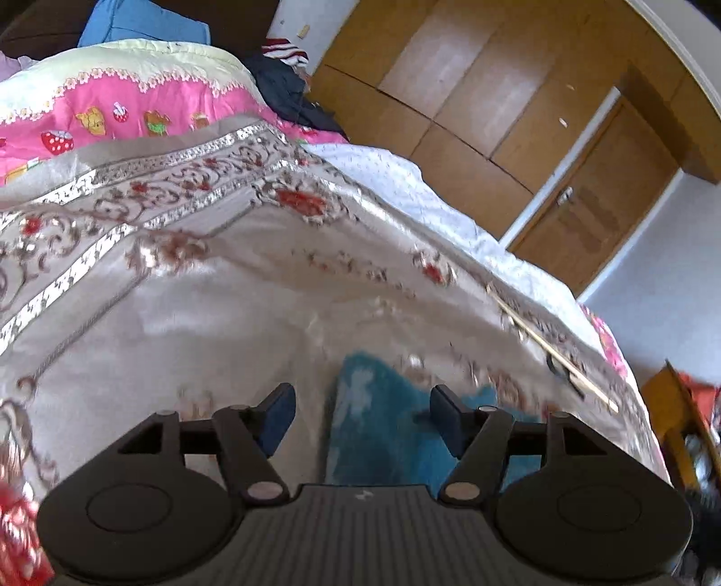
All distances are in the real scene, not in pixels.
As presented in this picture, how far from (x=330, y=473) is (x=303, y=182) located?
0.520 meters

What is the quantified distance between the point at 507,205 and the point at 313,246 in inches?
76.84

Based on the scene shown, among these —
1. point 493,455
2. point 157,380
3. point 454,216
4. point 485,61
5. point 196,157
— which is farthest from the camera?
point 485,61

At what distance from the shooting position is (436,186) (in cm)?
201.5

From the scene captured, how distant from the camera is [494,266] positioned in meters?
0.882

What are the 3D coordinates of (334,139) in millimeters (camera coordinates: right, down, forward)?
(-85, -531, 920)

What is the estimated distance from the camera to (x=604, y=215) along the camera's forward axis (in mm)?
2244

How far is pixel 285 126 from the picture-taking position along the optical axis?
83.4 cm

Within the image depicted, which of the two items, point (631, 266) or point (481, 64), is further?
point (631, 266)

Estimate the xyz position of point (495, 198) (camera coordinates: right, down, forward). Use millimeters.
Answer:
(862, -754, 1982)

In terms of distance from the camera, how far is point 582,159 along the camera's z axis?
206.5cm

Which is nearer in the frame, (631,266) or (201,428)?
(201,428)

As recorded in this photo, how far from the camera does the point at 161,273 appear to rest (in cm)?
25.8

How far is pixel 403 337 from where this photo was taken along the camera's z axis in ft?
1.254

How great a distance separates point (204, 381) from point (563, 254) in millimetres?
3013

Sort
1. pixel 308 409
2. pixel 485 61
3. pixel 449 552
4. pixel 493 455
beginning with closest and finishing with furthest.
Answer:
1. pixel 449 552
2. pixel 493 455
3. pixel 308 409
4. pixel 485 61

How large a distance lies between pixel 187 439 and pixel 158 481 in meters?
0.031

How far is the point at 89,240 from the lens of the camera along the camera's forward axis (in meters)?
0.226

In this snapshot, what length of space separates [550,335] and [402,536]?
0.811 m

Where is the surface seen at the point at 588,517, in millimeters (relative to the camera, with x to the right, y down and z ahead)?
(43, 39, 44)

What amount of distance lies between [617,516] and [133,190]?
0.477 meters

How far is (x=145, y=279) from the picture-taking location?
24.7 centimetres

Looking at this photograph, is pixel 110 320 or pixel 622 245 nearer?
pixel 110 320
